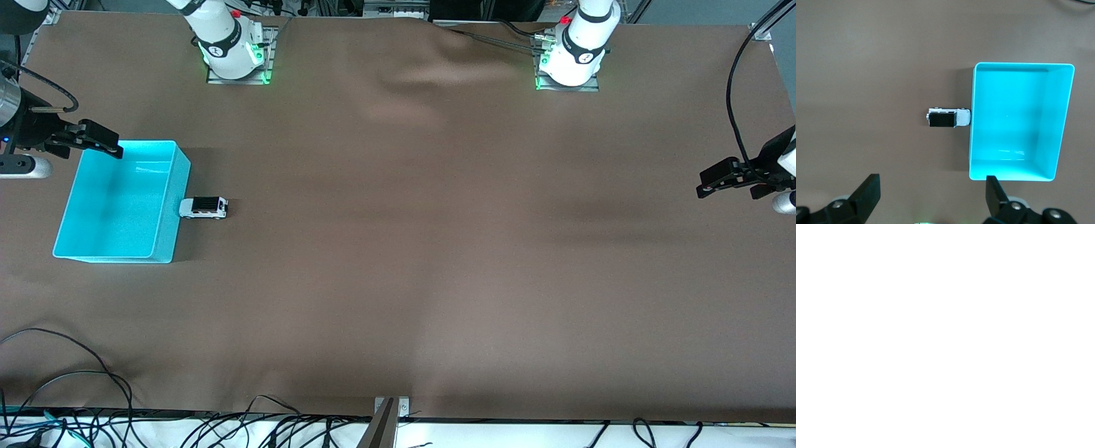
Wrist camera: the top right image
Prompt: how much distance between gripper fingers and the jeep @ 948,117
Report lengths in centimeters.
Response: 35.6

